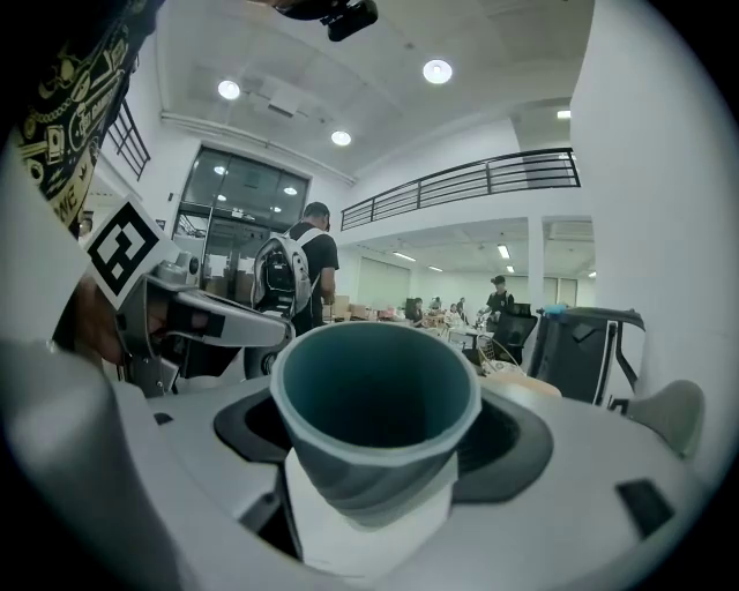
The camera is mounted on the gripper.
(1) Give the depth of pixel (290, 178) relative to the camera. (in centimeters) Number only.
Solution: 491.7
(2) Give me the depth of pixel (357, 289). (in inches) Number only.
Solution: 259.8
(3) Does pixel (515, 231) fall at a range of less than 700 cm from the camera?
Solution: yes
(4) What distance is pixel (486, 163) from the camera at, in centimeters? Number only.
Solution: 247.8
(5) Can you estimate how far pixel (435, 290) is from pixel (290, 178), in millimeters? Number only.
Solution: 6877
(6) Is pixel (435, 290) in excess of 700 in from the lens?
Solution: no
